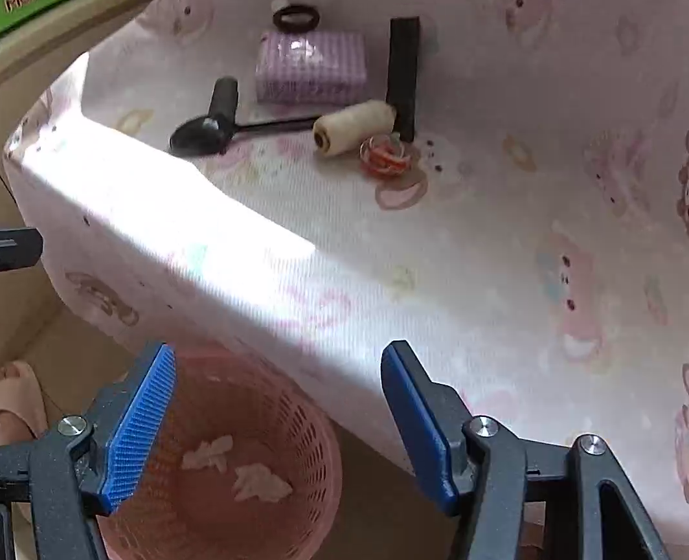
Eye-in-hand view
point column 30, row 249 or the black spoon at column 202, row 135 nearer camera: point column 30, row 249
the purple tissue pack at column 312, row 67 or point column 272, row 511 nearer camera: purple tissue pack at column 312, row 67
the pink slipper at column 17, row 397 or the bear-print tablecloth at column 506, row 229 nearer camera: bear-print tablecloth
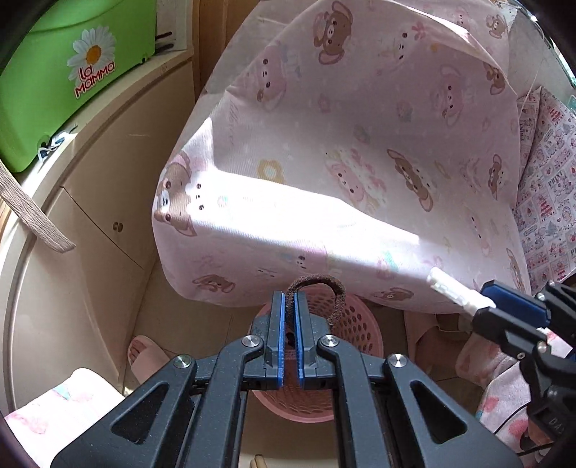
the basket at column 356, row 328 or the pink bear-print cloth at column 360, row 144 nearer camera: pink bear-print cloth
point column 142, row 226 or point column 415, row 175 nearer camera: point column 415, row 175
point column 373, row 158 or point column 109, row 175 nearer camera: point column 373, row 158
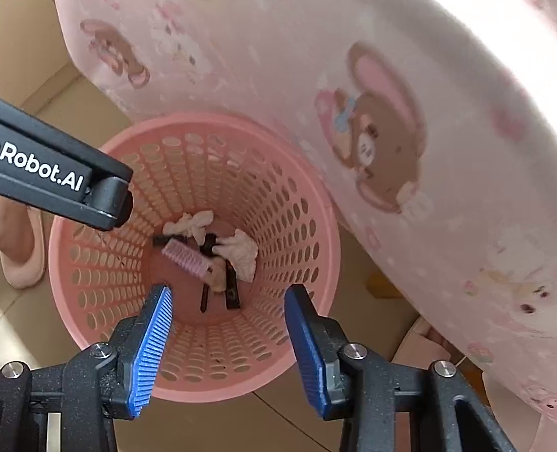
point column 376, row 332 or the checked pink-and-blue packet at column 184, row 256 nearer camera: checked pink-and-blue packet at column 184, row 256
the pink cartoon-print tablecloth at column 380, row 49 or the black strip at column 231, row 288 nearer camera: pink cartoon-print tablecloth
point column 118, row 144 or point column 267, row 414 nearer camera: point column 118, row 144
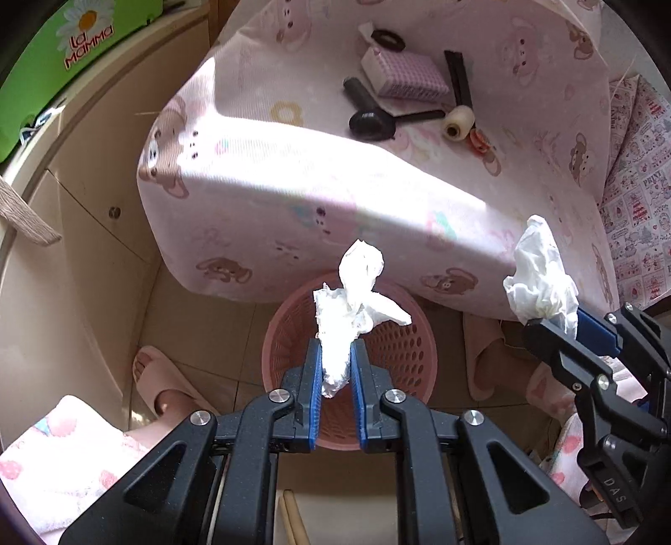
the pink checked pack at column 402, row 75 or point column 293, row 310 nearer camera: pink checked pack at column 402, row 75
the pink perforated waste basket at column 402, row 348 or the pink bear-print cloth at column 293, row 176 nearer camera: pink bear-print cloth
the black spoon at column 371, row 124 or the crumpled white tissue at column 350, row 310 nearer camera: crumpled white tissue
